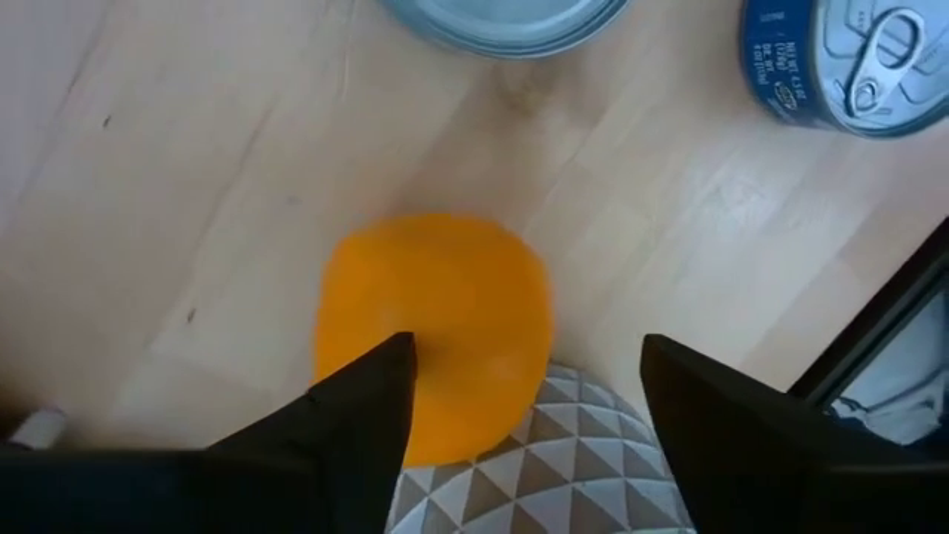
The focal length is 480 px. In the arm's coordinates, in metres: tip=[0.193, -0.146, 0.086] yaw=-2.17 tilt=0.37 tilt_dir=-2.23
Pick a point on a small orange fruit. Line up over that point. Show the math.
Small orange fruit: at (438, 327)
Spot straight below the gripper: (509, 339)
Offset right in the image: about -0.017 m
Offset up in the image: about 0.004 m
Image right, in the arm's axes = (cos(yaw), sin(yaw)) = (cos(-2.17), sin(-2.17)) = (-0.564, -0.826)
Image up, in the arm's axes = (-sin(yaw), cos(yaw)) = (0.826, -0.564)
Move = offset right * image right + offset up * image up = -0.017 * (-0.564, -0.826) + 0.004 * (0.826, -0.564) = (0.013, 0.012) m
Goal = tip + move = (0.193, -0.146) + (0.013, 0.012) = (0.206, -0.134) m
Length of the move = sqrt(0.013^2 + 0.012^2) = 0.018 m
Already lined up (within 0.02 m)? 0.018 < 0.02, so yes
